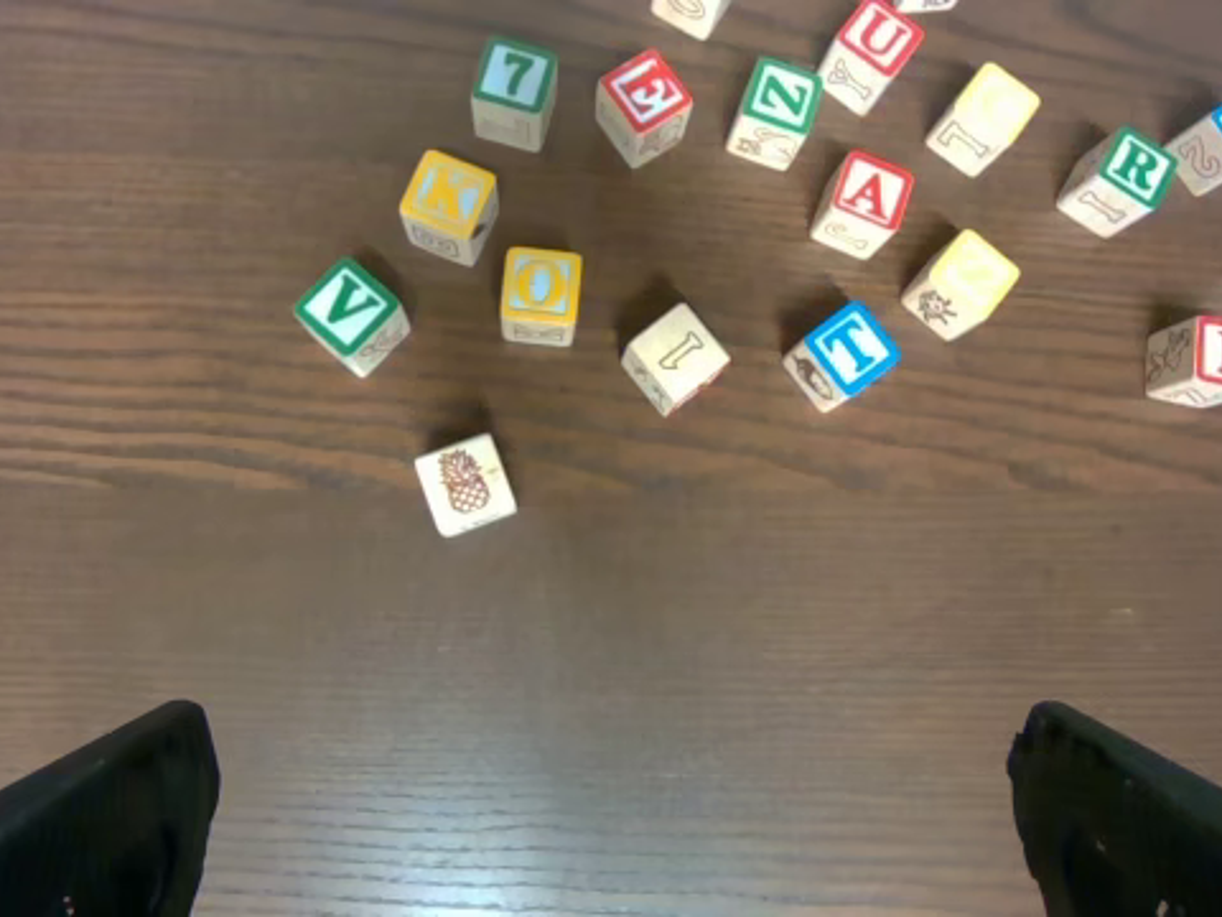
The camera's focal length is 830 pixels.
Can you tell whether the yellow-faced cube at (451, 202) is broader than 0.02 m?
yes
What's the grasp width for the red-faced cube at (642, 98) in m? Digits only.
0.036
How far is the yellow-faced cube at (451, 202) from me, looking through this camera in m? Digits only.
0.327
